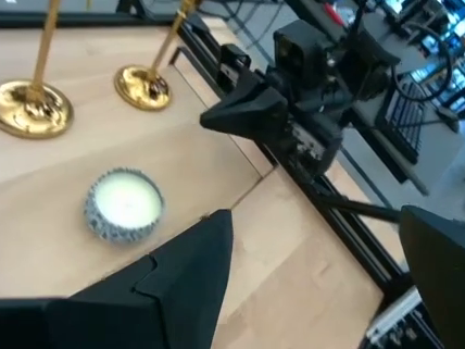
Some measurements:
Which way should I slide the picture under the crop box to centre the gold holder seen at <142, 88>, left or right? Right.
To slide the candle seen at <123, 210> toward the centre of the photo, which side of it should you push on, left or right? Left.
